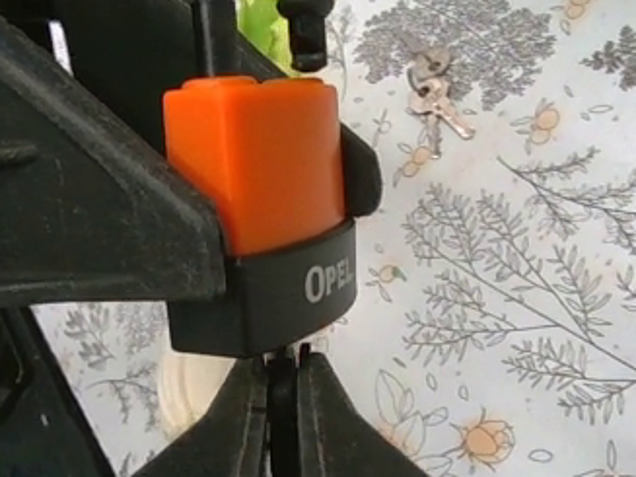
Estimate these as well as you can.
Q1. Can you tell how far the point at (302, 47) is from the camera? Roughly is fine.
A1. It's roughly 14 centimeters from the lens.

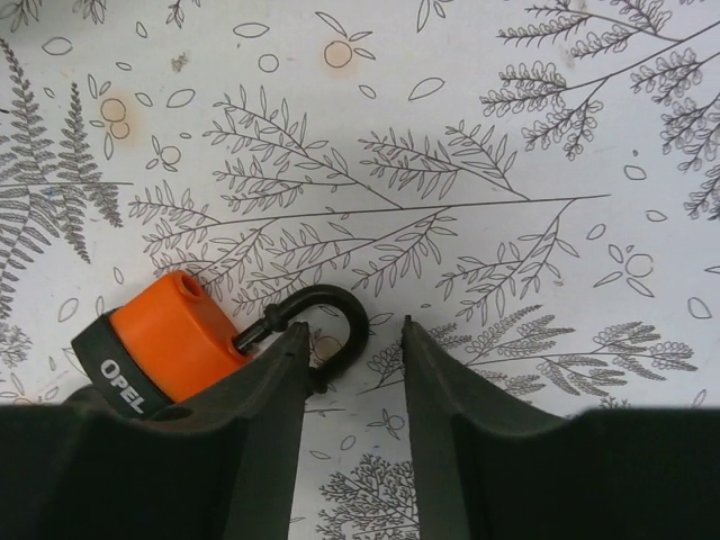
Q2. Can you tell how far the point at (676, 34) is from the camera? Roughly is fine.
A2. It's roughly 13 centimeters from the lens.

